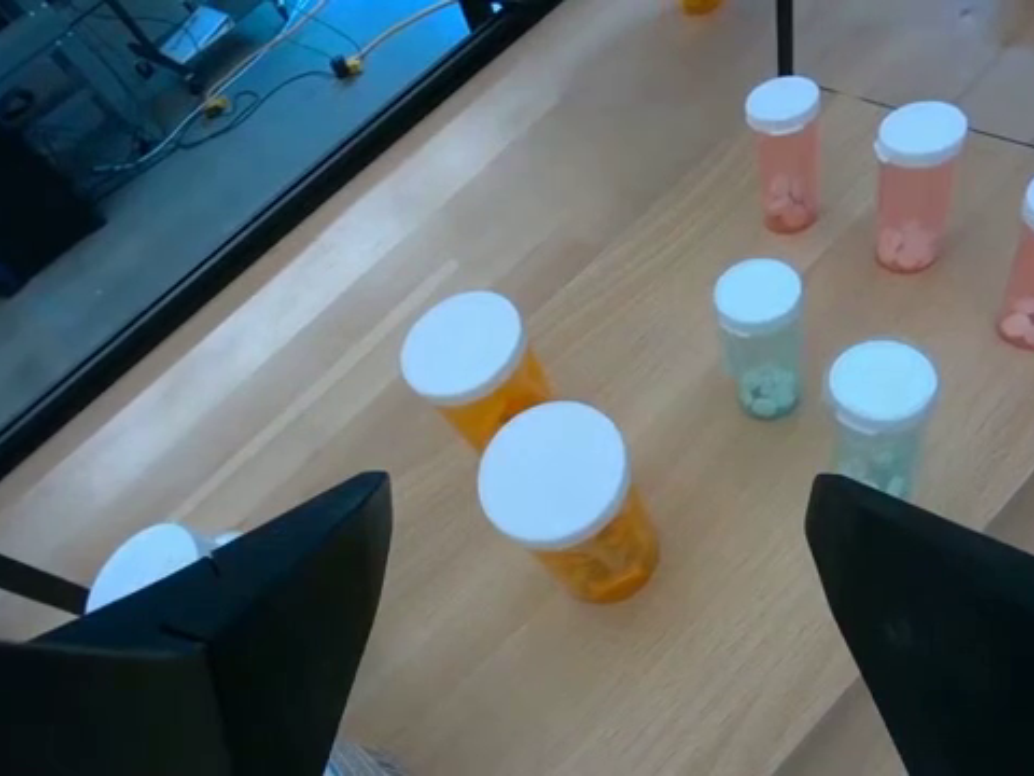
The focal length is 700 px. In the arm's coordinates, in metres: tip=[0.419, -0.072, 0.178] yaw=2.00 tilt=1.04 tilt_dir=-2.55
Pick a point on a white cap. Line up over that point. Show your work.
White cap: pixel (554, 464)
Going straight down, the gripper lands at: (682, 722)
Offset right in the picture ≈ -0.022 m
Offset up in the picture ≈ 0.054 m
Picture right, in the arm's axes = (cos(yaw), sin(yaw)) = (cos(2.00), sin(2.00)) = (-0.416, 0.909)
Picture up, in the arm's axes = (-sin(yaw), cos(yaw)) = (-0.909, -0.416)
Move = offset right · picture right + offset up · picture up = -0.022 · (-0.416, 0.909) + 0.054 · (-0.909, -0.416) = (-0.040, -0.042) m
Target = tip + move = (0.419, -0.072) + (-0.040, -0.042) = (0.379, -0.114) m
Length of the move = √((-0.040)² + (-0.042)²) = 0.058 m
Lined up to begin with (within 0.02 m)? 0.058 ≥ 0.02, so no
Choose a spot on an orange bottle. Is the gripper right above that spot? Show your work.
Orange bottle: pixel (468, 363)
Going straight down, the gripper lands at: (682, 722)
Offset right in the picture ≈ -0.051 m
Offset up in the picture ≈ 0.099 m
Picture right, in the arm's axes = (cos(yaw), sin(yaw)) = (cos(2.00), sin(2.00)) = (-0.416, 0.909)
Picture up, in the arm's axes = (-sin(yaw), cos(yaw)) = (-0.909, -0.416)
Move = offset right · picture right + offset up · picture up = -0.051 · (-0.416, 0.909) + 0.099 · (-0.909, -0.416) = (-0.069, -0.088) m
Target = tip + move = (0.419, -0.072) + (-0.069, -0.088) = (0.350, -0.160) m
Length of the move = √((-0.069)² + (-0.088)²) = 0.112 m
Lined up (within 0.02 m)? 0.112 ≥ 0.02, so no
